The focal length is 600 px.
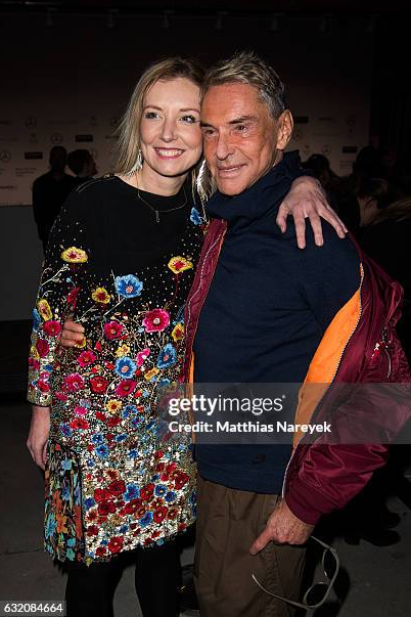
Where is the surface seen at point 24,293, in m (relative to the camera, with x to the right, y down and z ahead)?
(-1.75, -0.15, 5.82)

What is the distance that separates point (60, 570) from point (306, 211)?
1.80 meters

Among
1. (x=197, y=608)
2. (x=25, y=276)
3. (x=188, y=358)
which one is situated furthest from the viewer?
(x=25, y=276)

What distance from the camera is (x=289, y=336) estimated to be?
4.63 feet

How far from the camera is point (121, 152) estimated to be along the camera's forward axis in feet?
5.62

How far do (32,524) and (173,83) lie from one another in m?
2.01

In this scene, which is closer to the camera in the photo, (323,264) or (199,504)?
(323,264)

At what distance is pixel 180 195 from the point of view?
68.8 inches

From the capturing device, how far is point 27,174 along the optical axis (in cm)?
687

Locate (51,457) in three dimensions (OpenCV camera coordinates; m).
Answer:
(-0.44, 0.43, 1.72)

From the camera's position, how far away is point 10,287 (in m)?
5.77

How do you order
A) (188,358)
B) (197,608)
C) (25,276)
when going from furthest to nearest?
(25,276) → (197,608) → (188,358)

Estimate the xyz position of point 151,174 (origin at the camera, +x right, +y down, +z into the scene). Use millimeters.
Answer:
(-149, -371, 1672)

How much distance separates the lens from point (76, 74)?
6.67 metres

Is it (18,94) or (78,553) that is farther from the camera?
(18,94)

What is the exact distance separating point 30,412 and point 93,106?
4231mm

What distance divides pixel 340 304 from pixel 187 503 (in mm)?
851

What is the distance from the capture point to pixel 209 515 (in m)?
1.60

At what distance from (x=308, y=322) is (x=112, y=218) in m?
0.60

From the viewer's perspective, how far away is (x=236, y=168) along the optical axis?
4.81 feet

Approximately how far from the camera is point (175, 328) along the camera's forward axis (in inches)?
64.9

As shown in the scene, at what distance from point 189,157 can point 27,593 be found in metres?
1.71

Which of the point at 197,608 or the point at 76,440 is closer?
the point at 76,440
